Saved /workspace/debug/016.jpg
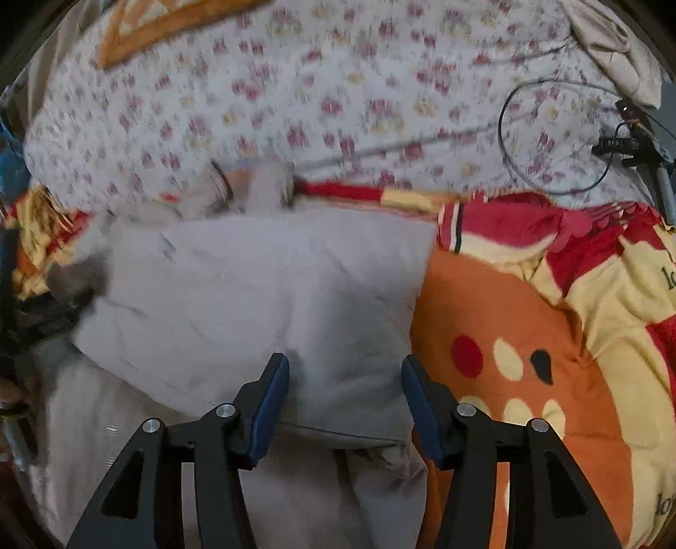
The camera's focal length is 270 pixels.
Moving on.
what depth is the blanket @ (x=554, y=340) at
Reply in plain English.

17.5 cm.

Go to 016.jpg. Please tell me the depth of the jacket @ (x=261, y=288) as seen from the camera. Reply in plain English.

Looks like 15.7 cm.

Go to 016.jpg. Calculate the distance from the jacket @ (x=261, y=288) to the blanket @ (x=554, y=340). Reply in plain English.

The distance is about 24.9 cm.

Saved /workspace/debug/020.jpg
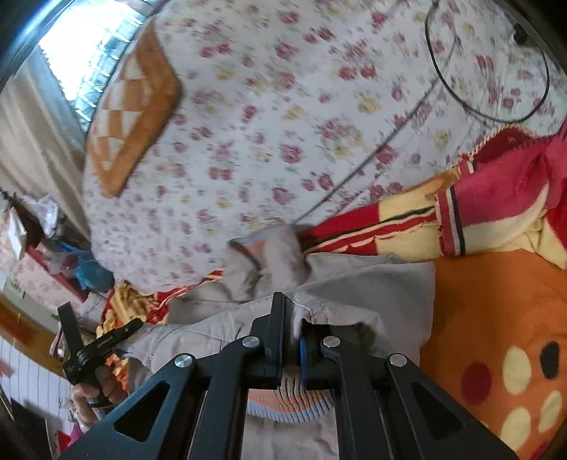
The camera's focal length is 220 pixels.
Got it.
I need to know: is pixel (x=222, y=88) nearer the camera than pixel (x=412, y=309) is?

No

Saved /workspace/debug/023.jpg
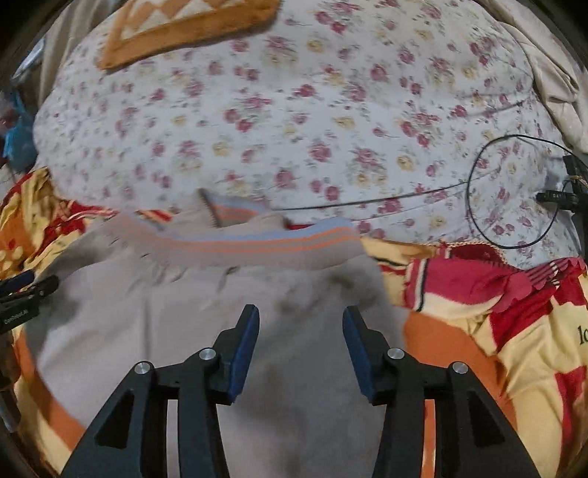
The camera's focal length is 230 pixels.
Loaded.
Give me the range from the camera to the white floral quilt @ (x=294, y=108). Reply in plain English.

I'd estimate 28.8 cm.

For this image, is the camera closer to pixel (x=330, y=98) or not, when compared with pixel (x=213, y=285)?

No

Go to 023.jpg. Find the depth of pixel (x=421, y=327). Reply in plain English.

About 21.4 cm.

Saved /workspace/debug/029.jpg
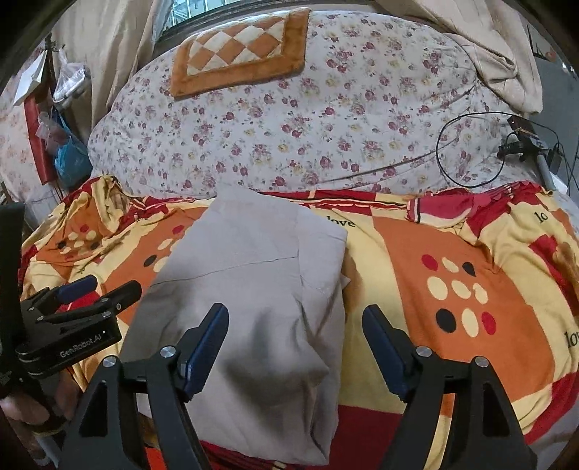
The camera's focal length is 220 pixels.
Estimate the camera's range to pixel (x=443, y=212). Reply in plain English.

37.6 cm, roughly.

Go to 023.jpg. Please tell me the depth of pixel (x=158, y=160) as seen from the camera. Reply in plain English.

It's 31.2 cm away.

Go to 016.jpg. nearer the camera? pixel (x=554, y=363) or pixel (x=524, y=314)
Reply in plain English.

Pixel (x=554, y=363) is closer to the camera.

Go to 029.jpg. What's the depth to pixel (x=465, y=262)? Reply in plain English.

Estimated at 27.7 cm.

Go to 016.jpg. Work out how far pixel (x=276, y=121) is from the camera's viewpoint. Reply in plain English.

Pixel (x=276, y=121) sits about 30.3 cm away.

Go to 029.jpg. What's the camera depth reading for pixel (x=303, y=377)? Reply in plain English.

Around 12.4 cm.

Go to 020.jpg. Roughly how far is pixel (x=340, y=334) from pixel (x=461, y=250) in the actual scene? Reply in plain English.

Around 15.7 cm.

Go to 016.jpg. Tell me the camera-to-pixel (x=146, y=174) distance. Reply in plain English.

Roughly 33.3 cm.

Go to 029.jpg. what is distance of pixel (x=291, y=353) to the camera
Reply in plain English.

Looks like 13.8 cm.

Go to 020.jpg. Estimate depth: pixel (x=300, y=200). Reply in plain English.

The depth is 29.6 cm.

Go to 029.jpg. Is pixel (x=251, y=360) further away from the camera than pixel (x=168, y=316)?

No

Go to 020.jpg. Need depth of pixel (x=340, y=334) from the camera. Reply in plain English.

Looks like 9.3 cm.

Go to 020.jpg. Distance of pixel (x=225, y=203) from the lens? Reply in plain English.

That's 34.4 cm.

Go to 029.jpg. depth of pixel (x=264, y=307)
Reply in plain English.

It's about 18.3 cm away.

